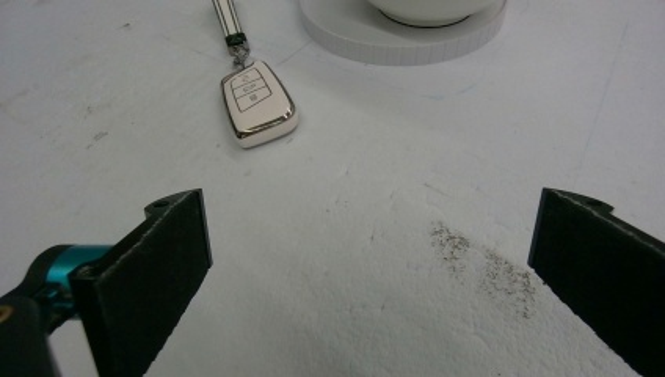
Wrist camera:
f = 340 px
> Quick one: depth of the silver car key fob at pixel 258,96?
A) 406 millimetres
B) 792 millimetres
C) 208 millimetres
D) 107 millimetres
C
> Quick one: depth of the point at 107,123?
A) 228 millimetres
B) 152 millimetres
A
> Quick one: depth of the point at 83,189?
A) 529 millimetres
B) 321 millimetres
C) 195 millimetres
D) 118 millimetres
C
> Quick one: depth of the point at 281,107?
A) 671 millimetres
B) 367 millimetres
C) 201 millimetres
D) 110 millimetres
C
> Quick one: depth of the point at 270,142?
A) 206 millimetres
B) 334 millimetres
A
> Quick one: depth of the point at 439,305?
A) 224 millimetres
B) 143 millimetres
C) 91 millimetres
B
